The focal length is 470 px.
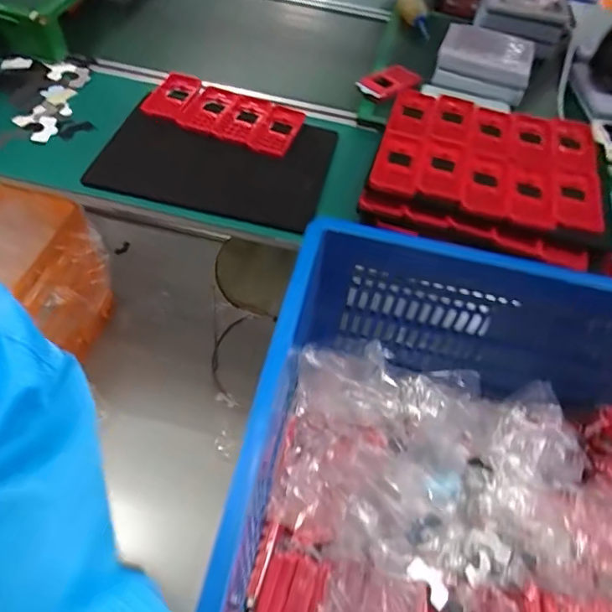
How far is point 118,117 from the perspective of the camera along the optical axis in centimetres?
80.2

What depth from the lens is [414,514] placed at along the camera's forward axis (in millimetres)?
664

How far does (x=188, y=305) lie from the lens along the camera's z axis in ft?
4.672

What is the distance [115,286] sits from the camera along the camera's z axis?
1.482m

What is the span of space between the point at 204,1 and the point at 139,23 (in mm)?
190

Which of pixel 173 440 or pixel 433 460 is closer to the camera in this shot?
pixel 433 460

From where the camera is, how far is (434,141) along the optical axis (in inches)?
27.63

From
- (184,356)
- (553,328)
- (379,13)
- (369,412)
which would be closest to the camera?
(553,328)

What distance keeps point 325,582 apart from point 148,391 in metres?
0.802

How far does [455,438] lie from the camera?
75.0cm

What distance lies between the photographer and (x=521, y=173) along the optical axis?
0.666 m

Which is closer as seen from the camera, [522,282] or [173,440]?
[522,282]

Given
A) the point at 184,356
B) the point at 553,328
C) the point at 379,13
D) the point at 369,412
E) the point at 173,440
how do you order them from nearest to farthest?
the point at 553,328
the point at 369,412
the point at 379,13
the point at 173,440
the point at 184,356

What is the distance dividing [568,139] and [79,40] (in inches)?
46.39

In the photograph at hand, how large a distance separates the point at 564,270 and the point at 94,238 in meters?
1.056

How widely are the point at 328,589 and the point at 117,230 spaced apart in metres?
1.292

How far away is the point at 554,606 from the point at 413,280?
43.0 centimetres

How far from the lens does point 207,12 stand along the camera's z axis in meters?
1.163

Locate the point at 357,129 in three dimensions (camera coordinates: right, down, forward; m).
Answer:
(0.091, -0.312, 0.833)

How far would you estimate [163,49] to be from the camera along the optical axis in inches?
48.54

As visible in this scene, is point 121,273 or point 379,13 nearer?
point 379,13

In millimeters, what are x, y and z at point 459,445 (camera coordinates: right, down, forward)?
(243, 222, 750)

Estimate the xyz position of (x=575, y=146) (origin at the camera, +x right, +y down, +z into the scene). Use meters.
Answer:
(0.416, -0.246, 0.727)
